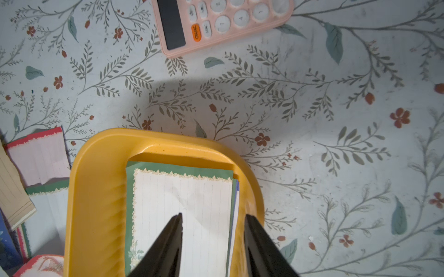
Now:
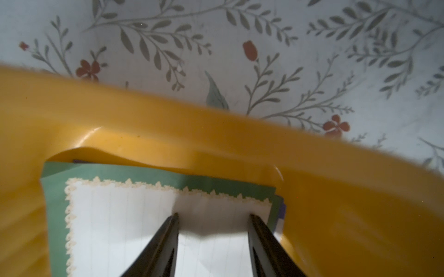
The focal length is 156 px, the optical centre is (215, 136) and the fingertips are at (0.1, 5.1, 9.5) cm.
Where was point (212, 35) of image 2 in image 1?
[195, 103]
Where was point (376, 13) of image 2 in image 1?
[269, 84]
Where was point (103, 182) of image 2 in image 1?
[148, 171]
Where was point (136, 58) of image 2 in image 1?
[165, 117]
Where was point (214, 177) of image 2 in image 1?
[199, 167]
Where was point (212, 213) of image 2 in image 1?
[200, 188]
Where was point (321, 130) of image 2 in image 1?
[254, 141]
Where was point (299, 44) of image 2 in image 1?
[235, 102]
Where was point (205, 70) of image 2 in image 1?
[193, 118]
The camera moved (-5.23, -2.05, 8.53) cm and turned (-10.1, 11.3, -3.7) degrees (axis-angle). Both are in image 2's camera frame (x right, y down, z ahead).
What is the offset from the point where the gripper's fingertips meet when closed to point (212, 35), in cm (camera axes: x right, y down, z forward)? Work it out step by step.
Same point in image 1: (195, 103)
Lens distortion: small
Corrected for the turn = (195, 103) rotated by (10.1, -11.3, 3.7) degrees = (164, 68)
Disparity in x = 164 - 212 = -48 px
Pixels from centre = 164 - 215 = -51 px
Depth = (focal length * move right - pixels from centre * move ahead) / disparity = (156 * (-5.23) - (-51) * 8.53) / (-48) = (-815.88 - (-435.03)) / (-48) = -380.85 / (-48) = 7.9 cm
Right of the camera ~ -0.2 cm
Down from the camera ~ -4.8 cm
From the fingertips = (right, down, depth) - fingertips = (-0.2, -4.8, 7.9) - (0.1, 5.1, 9.5) = (-0.3, -9.9, -1.6) cm
Would the fingertips close on that exact spot? no
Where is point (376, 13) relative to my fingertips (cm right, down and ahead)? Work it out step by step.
Same point in image 1: (269, 84)
Lens distortion: small
Corrected for the turn = (269, 84) rotated by (10.1, -11.3, 3.7) degrees = (243, 58)
Disparity in x = 243 - 376 = -133 px
Pixels from centre = 243 - 215 = 28 px
Depth = (focal length * move right - pixels from centre * move ahead) / disparity = (156 * (-5.23) - 28 * 8.53) / (-133) = (-815.88 - 238.84) / (-133) = -1054.72 / (-133) = 7.9 cm
Right of the camera ~ 8.1 cm
Down from the camera ~ -5.8 cm
From the fingertips = (right, down, depth) - fingertips = (8.1, -5.8, 7.9) - (0.1, 5.1, 9.5) = (8.0, -10.9, -1.6) cm
Would the fingertips close on that exact spot? no
